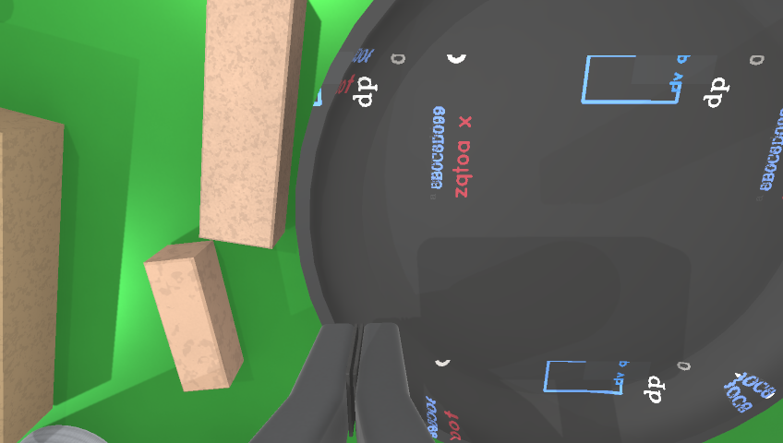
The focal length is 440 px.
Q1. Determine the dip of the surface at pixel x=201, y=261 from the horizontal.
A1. 90°

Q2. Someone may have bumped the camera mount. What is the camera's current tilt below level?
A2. 72°

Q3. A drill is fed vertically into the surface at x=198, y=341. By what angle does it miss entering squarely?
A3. 0°

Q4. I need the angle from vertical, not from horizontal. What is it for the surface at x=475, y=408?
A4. 53°

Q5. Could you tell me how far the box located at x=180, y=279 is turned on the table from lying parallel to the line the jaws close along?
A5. 85°

